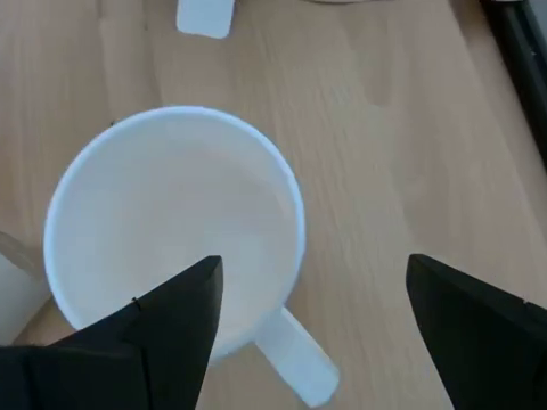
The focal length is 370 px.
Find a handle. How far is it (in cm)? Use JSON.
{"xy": [301, 362], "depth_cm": 10.8}
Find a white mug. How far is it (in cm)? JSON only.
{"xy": [177, 193], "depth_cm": 13.7}
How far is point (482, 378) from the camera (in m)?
0.072
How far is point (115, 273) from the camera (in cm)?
13.2
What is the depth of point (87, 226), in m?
0.127
